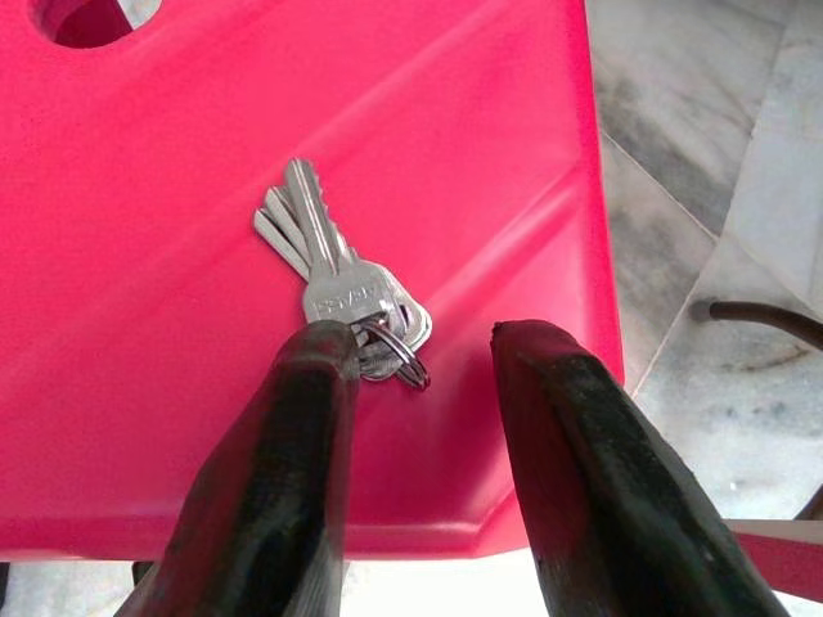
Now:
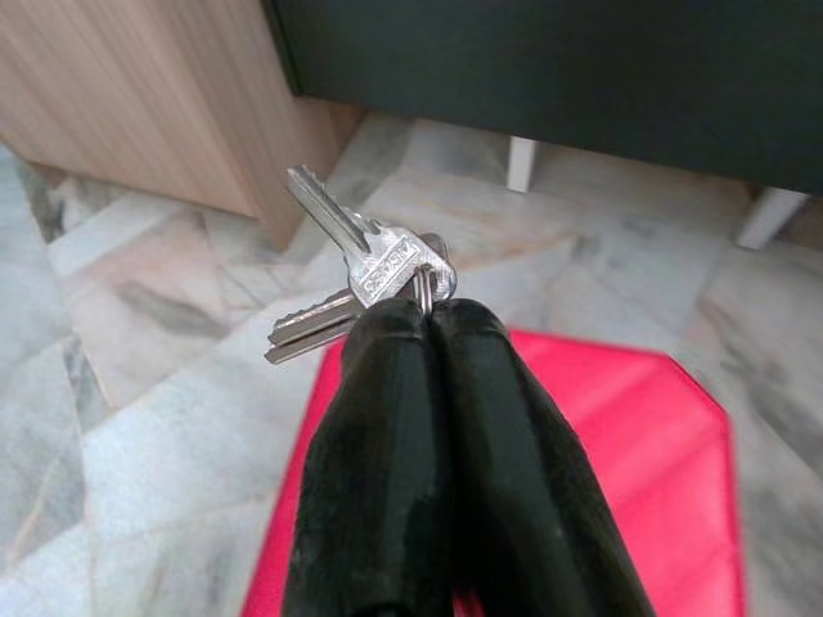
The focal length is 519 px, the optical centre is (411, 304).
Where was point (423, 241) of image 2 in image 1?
moved
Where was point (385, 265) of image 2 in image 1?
moved
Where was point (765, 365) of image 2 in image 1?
[617, 83]
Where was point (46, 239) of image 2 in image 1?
out of view
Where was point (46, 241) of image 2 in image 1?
out of view
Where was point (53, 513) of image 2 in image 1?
out of view
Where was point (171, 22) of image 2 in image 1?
out of view
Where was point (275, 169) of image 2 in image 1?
out of view
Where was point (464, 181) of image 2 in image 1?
out of view
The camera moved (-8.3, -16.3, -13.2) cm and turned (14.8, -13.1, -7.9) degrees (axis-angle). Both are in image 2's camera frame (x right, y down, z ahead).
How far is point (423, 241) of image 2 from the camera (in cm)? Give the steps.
Match in image 1: it moved, so can't triangulate
Estimated depth ≈ 11.5 cm
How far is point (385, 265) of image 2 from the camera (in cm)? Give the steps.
Match in image 1: it moved, so can't triangulate
Estimated depth ≈ 11.1 cm
